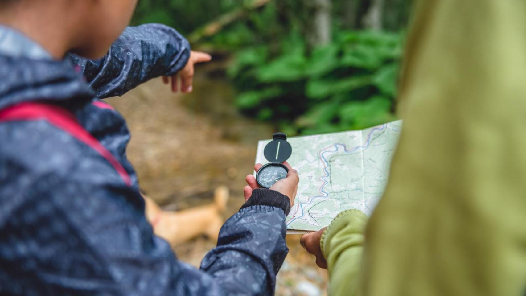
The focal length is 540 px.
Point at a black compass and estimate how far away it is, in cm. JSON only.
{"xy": [275, 161], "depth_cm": 100.1}
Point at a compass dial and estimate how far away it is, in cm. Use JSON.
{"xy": [271, 174], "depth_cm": 95.4}
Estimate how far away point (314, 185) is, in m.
1.00
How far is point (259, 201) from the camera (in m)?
0.83
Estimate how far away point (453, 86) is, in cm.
55.1
